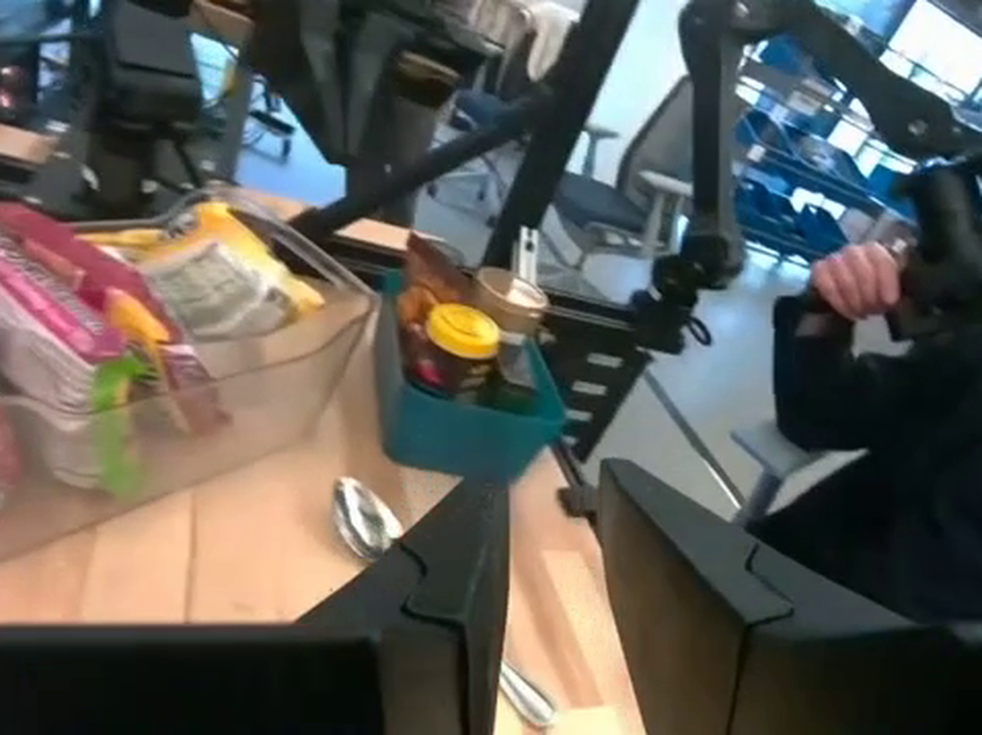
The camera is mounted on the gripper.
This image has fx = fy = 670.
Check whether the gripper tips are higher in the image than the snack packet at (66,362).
No.
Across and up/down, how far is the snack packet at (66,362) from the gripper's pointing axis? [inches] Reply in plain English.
In the gripper's own frame, pointing the fingers straight at the snack packet at (66,362) calls for a shift of 8.0 inches left and 1.5 inches down.
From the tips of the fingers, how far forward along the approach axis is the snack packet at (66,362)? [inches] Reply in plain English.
The forward offset of the snack packet at (66,362) from the gripper's fingertips along the approach axis is 7.0 inches.
